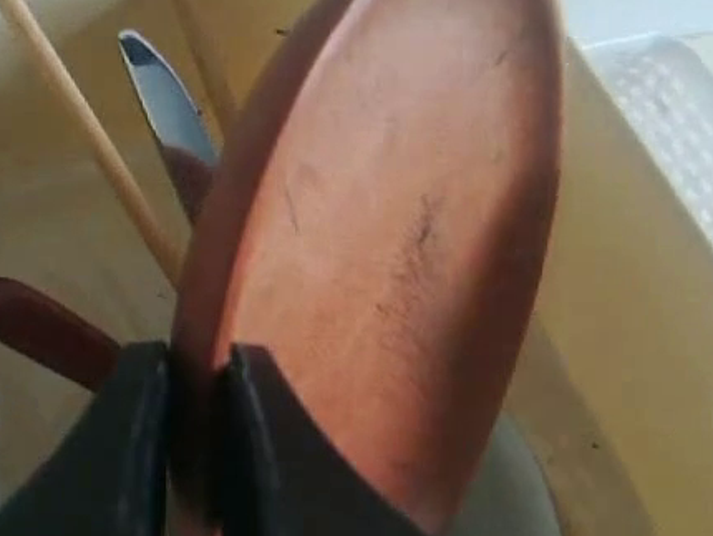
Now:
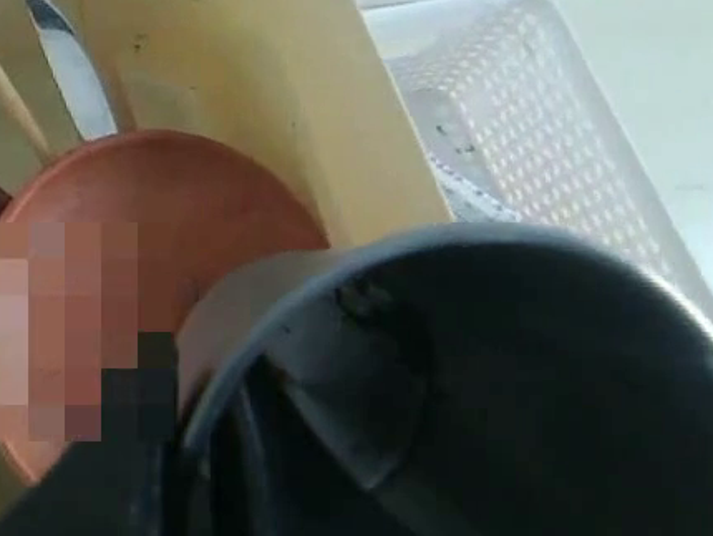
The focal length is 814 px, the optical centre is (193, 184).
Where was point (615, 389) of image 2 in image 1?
out of view
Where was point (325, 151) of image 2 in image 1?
hidden
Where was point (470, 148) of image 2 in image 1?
hidden
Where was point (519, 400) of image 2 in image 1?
out of view
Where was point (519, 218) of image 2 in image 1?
hidden
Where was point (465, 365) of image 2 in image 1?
out of view
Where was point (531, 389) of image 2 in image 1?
out of view
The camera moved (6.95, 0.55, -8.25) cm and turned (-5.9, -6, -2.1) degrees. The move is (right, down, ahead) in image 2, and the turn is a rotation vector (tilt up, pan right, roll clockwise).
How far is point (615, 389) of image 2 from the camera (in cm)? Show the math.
Same point in image 1: out of view, so can't triangulate
Depth by eye ≈ 12.5 cm
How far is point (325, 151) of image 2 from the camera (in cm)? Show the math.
Same point in image 1: hidden, so can't triangulate
Depth by eye ≈ 32.0 cm
